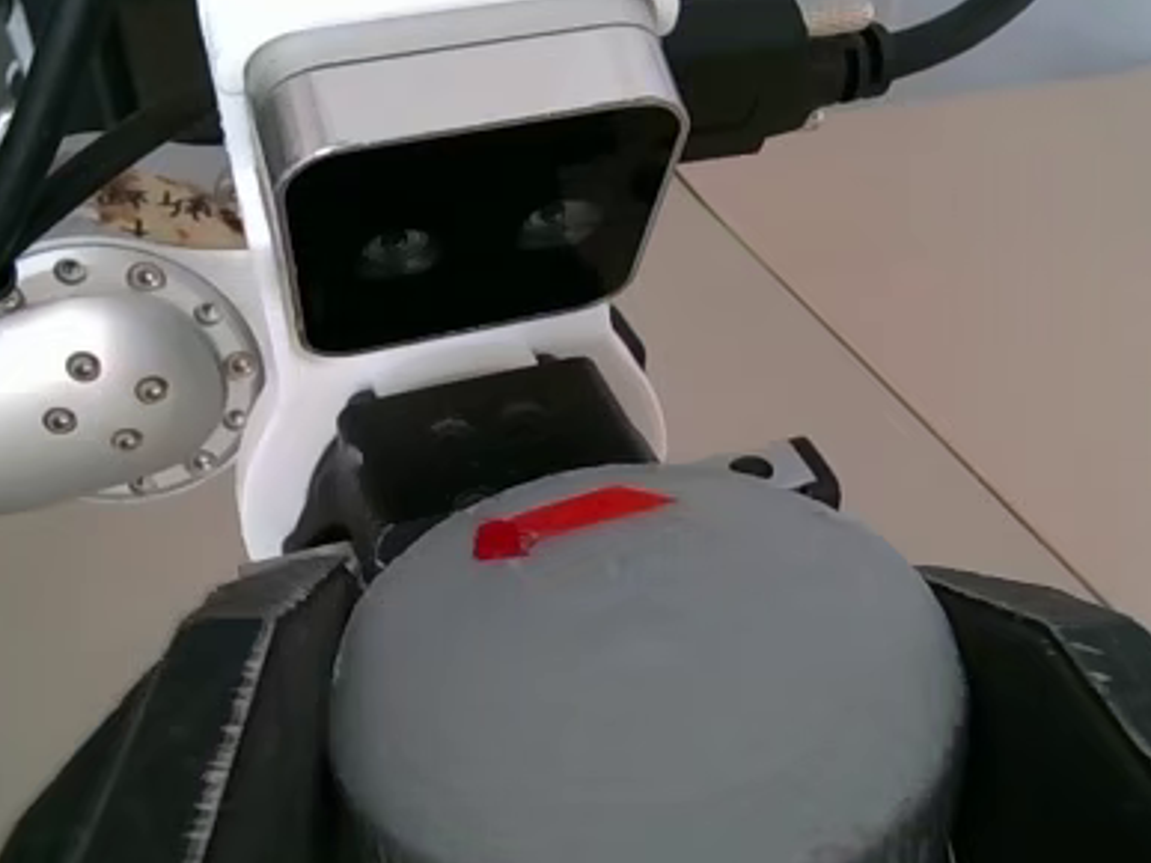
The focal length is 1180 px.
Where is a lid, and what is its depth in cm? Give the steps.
Pixel: (640, 712)
Edges: (334, 738), (962, 738)
Span in pixels = 962 - 334 = 628 px
Actual span ≈ 4.3 cm
Distance = focal length * actual span / span in pixels = 1180 * 4.3 / 628 = 8.1 cm
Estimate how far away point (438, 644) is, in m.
0.088
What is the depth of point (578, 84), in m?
0.111
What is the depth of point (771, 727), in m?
0.079
